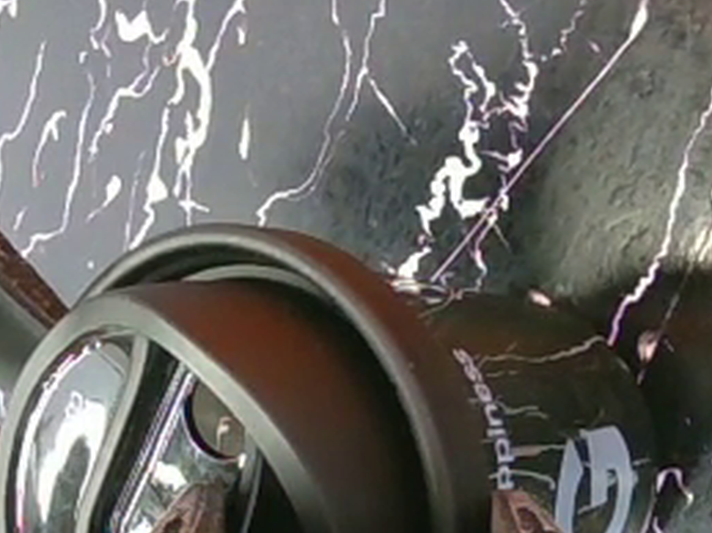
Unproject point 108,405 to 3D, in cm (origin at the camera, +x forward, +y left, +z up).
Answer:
(15.7, 3.6, -2.1)

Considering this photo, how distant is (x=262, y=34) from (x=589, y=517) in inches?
6.49

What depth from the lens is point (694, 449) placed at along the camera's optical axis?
20.9 cm

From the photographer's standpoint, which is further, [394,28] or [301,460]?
[394,28]

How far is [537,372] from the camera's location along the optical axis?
7.00 inches

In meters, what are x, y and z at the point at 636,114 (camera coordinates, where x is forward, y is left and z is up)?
(0.221, -0.057, 0.031)

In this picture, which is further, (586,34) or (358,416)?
(586,34)

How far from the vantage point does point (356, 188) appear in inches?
10.63

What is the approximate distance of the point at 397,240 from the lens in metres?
0.261

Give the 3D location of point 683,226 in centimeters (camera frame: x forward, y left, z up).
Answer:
(21.3, -6.5, 0.8)

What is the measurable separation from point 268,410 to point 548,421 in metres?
0.059

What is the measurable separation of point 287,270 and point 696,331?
3.84 inches

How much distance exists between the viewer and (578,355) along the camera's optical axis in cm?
19.6

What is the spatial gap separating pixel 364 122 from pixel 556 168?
0.056m

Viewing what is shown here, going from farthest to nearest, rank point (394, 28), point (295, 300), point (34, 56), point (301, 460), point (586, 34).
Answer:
point (34, 56) → point (394, 28) → point (586, 34) → point (295, 300) → point (301, 460)

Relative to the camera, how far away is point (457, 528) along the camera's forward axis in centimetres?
13.2

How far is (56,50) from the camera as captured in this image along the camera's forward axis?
1.167 feet

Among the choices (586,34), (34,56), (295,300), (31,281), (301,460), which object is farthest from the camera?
(34,56)

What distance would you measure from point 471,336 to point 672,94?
0.247ft

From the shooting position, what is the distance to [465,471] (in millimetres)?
134

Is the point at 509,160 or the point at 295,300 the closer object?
the point at 295,300

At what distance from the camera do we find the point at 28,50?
1.204 feet

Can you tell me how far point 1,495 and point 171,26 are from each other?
18.4 centimetres
